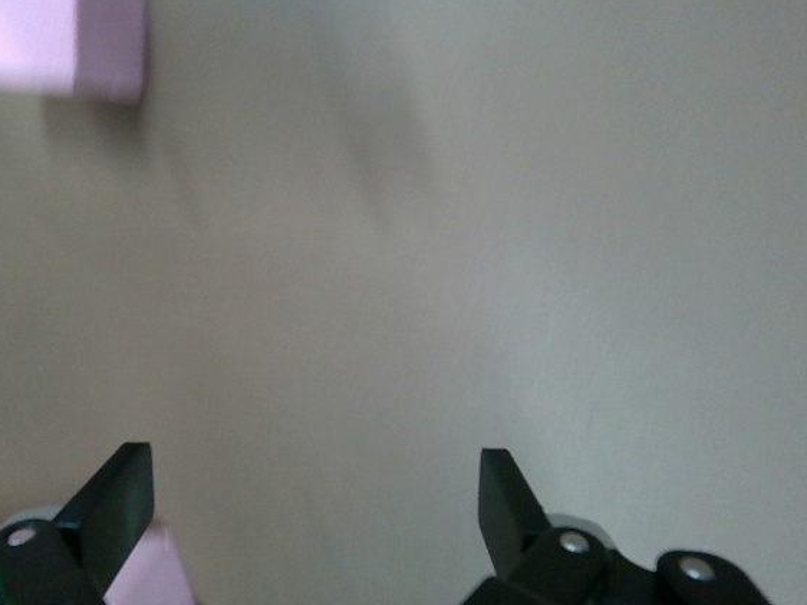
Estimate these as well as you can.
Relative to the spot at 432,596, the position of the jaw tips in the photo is higher.
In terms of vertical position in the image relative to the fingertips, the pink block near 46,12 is further up.
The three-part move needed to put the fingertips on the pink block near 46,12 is 11.6 centimeters left, 16.1 centimeters up and 7.7 centimeters forward.
